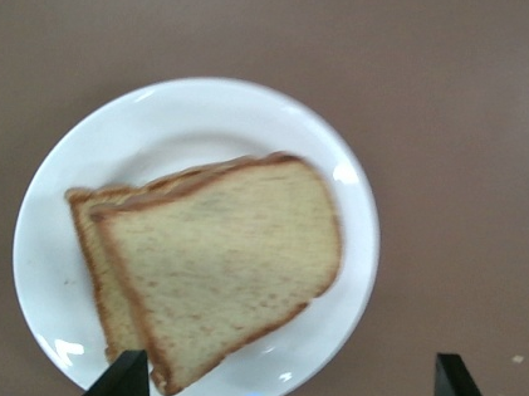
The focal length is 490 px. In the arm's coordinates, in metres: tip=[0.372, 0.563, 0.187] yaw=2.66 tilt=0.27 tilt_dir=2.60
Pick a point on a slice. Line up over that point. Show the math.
Slice: at (225, 262)
Going straight down, the gripper lands at: (247, 258)
Offset right in the image ≈ -0.013 m
Offset up in the image ≈ -0.001 m
Image right, in the arm's axes = (cos(yaw), sin(yaw)) = (cos(2.66), sin(2.66)) = (-0.886, 0.463)
Image up, in the arm's axes = (-sin(yaw), cos(yaw)) = (-0.463, -0.886)
Move = offset right × image right + offset up × image up = -0.013 × (-0.886, 0.463) + (-0.001) × (-0.463, -0.886) = (0.012, -0.005) m
New position = tip + move = (0.372, 0.563) + (0.012, -0.005) = (0.384, 0.558) m
Length of the move = √(0.012² + (-0.005)²) = 0.013 m
Already lined up (within 0.02 m)? 0.013 < 0.02, so yes
